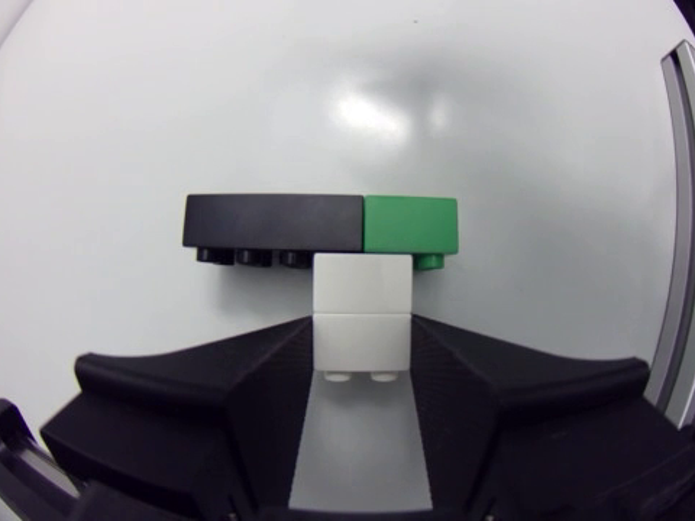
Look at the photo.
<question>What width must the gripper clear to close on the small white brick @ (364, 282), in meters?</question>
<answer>My estimate is 0.019 meters.</answer>
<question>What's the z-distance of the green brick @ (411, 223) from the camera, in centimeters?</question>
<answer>About 10.8 centimeters from the camera.</answer>
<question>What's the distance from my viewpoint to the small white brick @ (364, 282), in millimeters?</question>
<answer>The small white brick @ (364, 282) sits about 105 millimeters away.</answer>
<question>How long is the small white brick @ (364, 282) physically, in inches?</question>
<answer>Looks like 1.3 inches.</answer>
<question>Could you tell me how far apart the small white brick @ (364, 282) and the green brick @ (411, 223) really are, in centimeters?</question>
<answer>~2.5 centimeters</answer>
